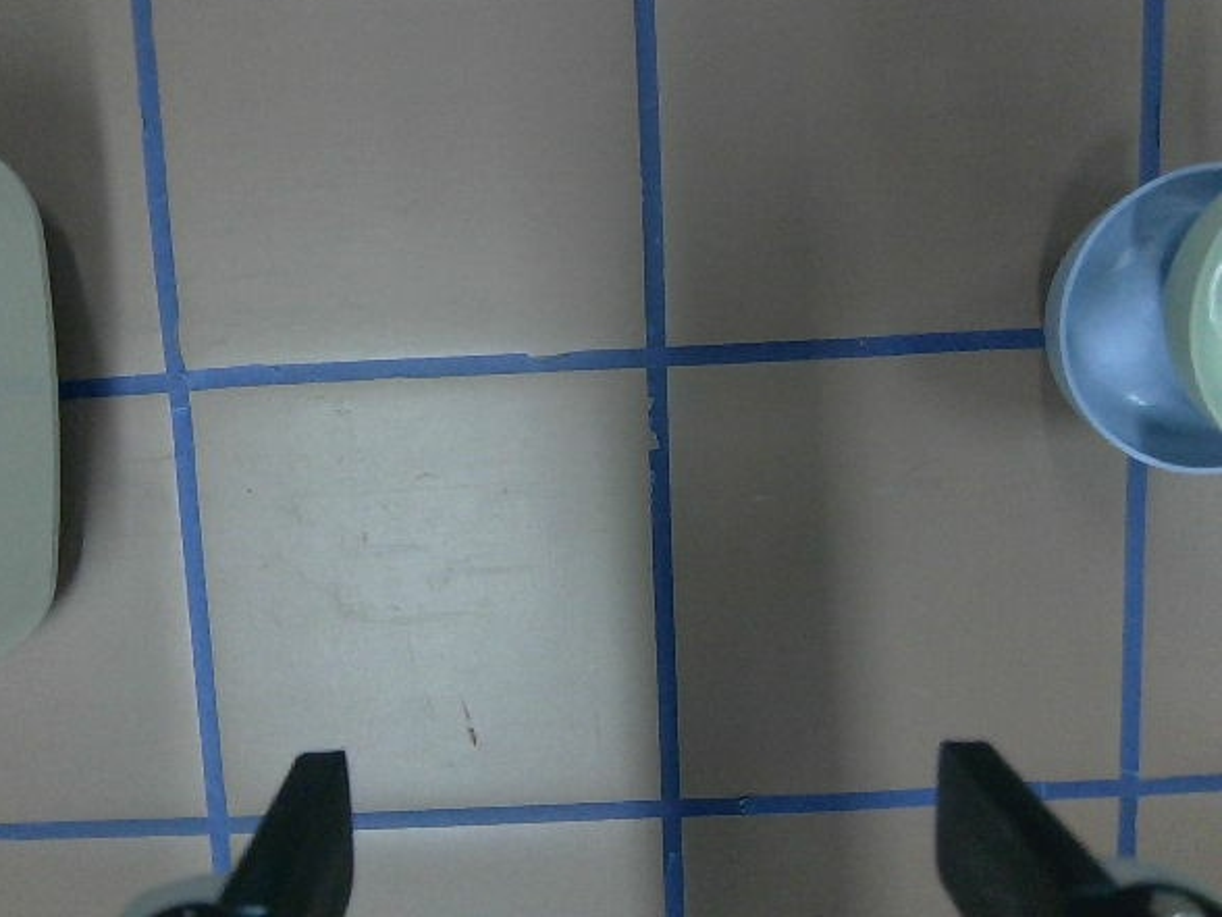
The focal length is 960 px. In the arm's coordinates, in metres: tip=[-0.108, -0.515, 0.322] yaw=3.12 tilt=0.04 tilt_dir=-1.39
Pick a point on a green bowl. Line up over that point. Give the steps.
Green bowl: at (1183, 292)
Where the gripper would land: (597, 484)
Error right in the picture: about 0.247 m
Error up in the picture: about 0.086 m
Picture right, in the arm's axes = (cos(yaw), sin(yaw)) = (cos(3.12), sin(3.12)) = (-1.000, 0.022)
Picture up, in the arm's axes = (-sin(yaw), cos(yaw)) = (-0.022, -1.000)
Move = error right * picture right + error up * picture up = 0.247 * (-1.000, 0.022) + 0.086 * (-0.022, -1.000) = (-0.249, -0.081) m
Target = tip + move = (-0.108, -0.515) + (-0.249, -0.081) = (-0.357, -0.596) m
Length of the move = sqrt((-0.249)^2 + (-0.081)^2) = 0.262 m
Lined up to begin with (within 0.02 m)? 0.262 >= 0.02, so no
